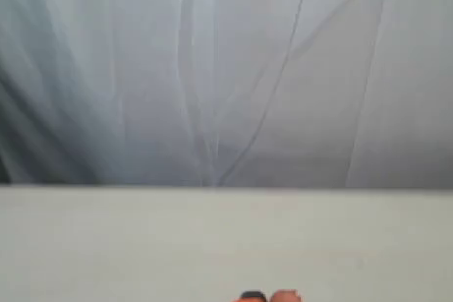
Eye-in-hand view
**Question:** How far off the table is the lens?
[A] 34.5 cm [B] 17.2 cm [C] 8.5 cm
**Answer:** [A]

